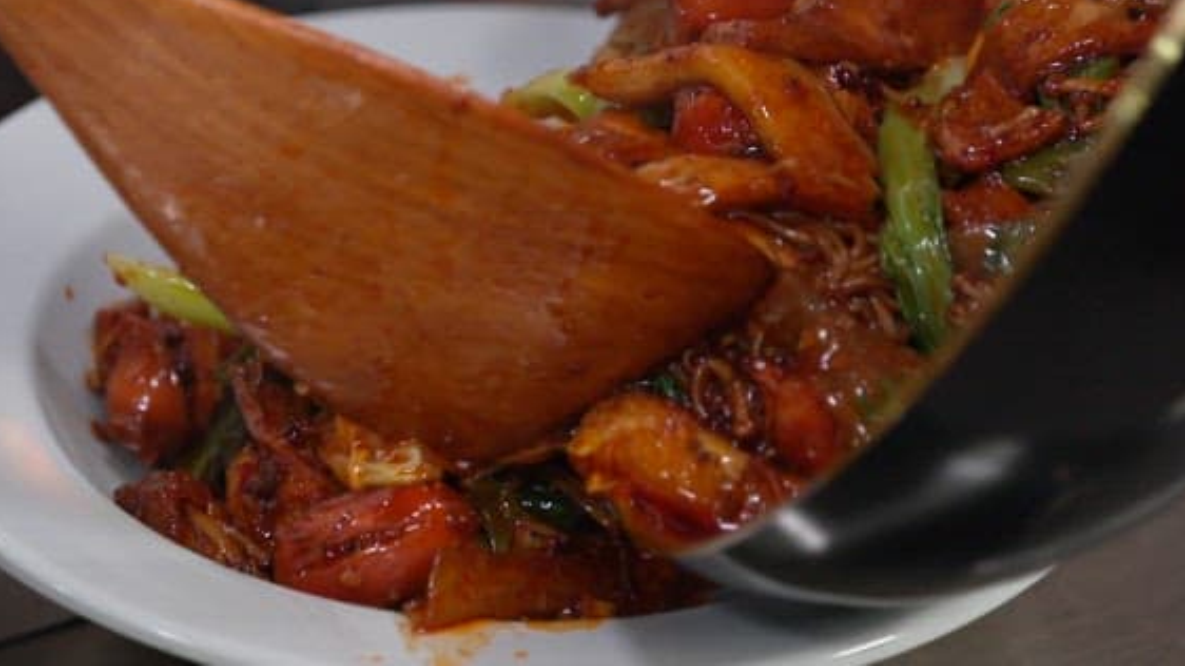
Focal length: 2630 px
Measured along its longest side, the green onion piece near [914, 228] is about 5 cm.
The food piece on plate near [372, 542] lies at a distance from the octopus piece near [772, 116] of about 12 cm.
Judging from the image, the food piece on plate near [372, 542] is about 4 cm long.
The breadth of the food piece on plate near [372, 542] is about 2 cm.
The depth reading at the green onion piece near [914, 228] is 53 cm.
